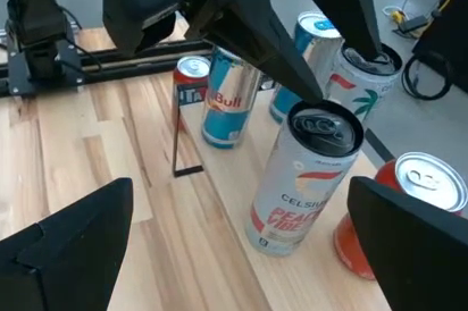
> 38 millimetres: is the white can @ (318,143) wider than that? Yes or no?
yes
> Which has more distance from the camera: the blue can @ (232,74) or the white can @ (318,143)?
the blue can
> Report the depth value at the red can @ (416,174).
The camera is 278 millimetres from the red can @ (416,174).
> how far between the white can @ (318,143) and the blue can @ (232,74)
Close to 128 millimetres.
